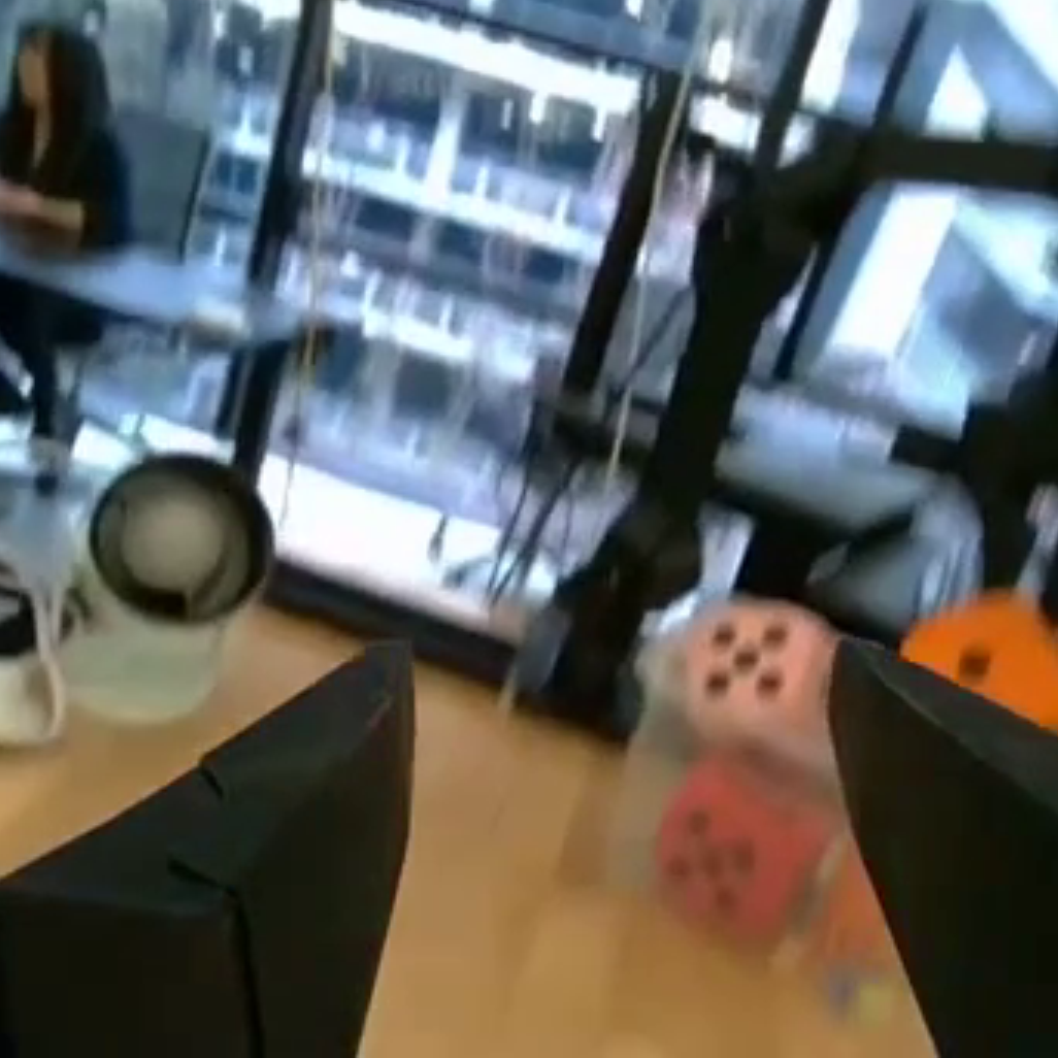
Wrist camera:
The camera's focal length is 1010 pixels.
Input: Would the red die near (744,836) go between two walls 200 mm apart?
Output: Yep
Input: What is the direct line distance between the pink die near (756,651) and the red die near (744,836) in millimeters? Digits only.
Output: 113
